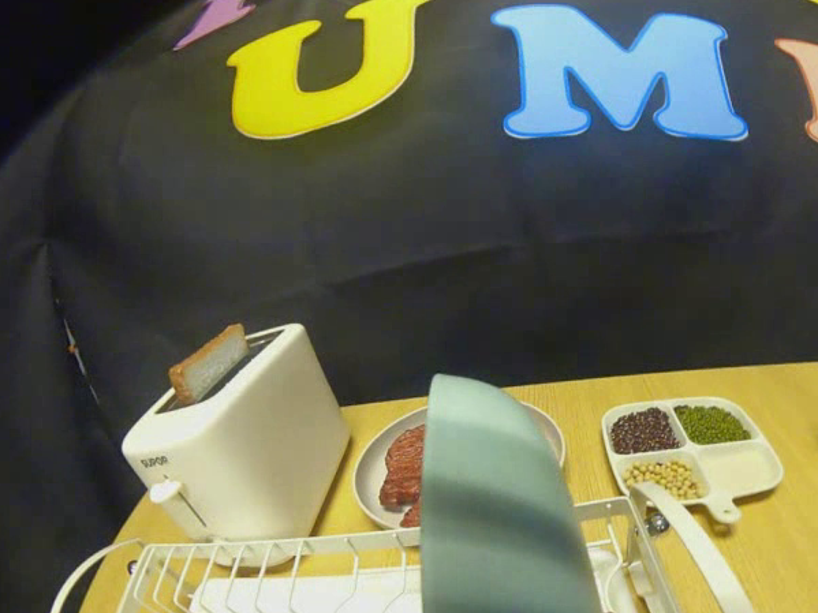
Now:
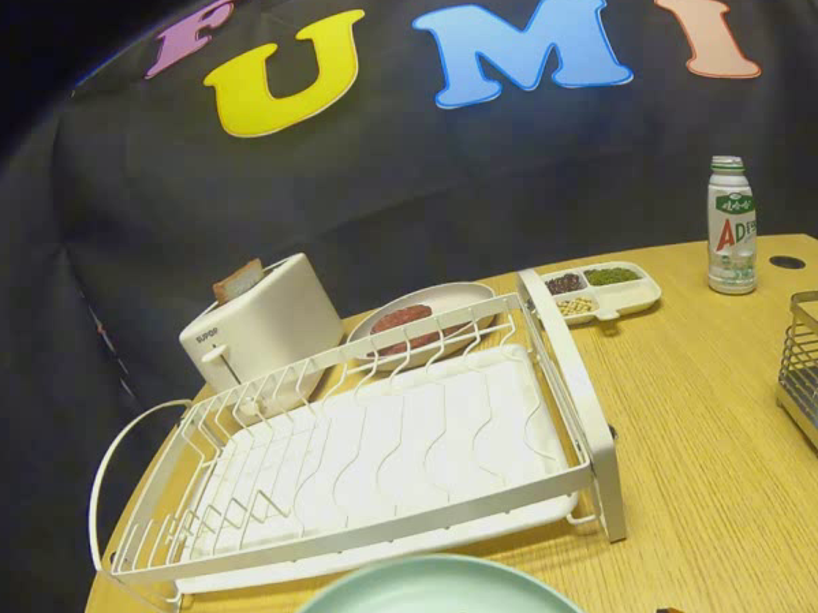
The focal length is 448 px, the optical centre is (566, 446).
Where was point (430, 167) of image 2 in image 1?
[485, 217]
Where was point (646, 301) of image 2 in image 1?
[767, 484]
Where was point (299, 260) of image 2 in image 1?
[296, 335]
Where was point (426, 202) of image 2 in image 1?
[473, 264]
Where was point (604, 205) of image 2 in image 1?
[687, 296]
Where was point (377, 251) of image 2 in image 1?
[402, 319]
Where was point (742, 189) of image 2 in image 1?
out of view
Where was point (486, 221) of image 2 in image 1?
[545, 300]
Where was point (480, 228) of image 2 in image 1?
[535, 307]
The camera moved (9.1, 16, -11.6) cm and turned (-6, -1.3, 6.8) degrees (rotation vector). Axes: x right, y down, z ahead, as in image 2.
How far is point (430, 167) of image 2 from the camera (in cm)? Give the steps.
Same point in image 1: (485, 217)
Lens distortion: too large to triangulate
Estimated depth ~ 58.9 cm
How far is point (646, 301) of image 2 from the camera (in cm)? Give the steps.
Same point in image 1: (767, 484)
Lens distortion: too large to triangulate
Estimated depth ~ 47.6 cm
